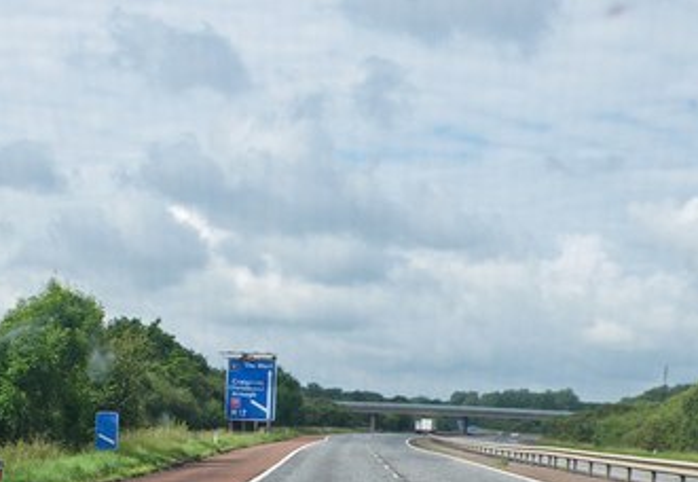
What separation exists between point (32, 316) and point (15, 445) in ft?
46.6

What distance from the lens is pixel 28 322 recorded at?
5691 centimetres

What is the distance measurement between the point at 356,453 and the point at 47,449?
31.3m

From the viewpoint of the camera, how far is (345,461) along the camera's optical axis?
5443cm

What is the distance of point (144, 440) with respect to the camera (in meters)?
58.0

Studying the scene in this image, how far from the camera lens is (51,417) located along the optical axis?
2190 inches

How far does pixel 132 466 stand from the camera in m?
42.3

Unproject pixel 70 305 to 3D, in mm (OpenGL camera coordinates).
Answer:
(-12331, -2897, -58117)

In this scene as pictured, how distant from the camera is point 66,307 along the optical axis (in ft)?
189

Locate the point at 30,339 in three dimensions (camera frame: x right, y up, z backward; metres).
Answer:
(-13.29, -4.15, -54.77)

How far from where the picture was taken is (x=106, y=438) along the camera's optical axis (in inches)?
1859

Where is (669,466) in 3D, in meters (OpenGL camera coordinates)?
(8.41, -5.92, -33.17)

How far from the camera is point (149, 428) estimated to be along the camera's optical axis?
3036 inches

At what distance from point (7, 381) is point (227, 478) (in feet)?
61.6

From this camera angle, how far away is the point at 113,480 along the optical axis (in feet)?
116

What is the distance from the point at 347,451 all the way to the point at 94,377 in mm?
20372
